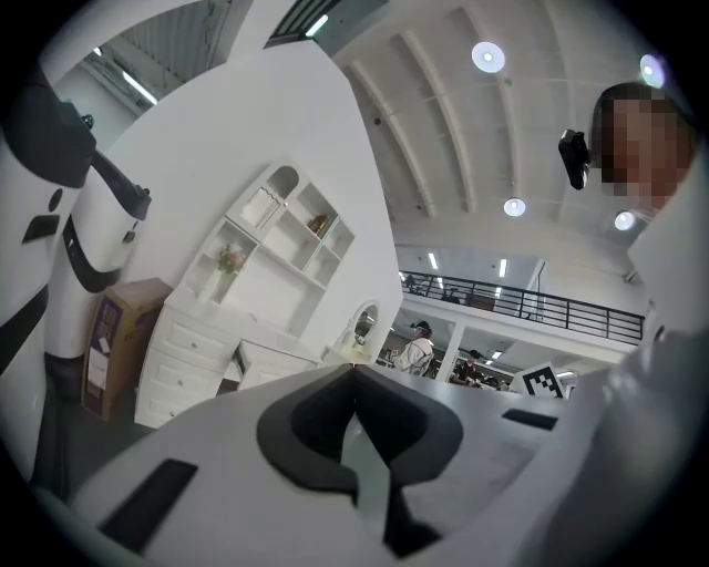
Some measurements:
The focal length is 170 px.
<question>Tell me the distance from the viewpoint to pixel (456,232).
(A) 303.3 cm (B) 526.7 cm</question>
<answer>B</answer>
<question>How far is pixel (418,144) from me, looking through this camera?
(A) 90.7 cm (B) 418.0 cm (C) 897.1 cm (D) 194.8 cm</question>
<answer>B</answer>
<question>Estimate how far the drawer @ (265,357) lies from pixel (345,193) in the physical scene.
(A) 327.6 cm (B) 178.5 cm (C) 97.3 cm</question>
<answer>B</answer>
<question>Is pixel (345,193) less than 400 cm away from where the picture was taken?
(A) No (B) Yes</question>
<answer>B</answer>
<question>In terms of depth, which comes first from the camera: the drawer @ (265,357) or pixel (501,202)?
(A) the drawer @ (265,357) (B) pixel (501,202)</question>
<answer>A</answer>
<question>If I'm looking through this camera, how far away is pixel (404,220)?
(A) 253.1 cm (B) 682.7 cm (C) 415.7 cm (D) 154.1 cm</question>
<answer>B</answer>
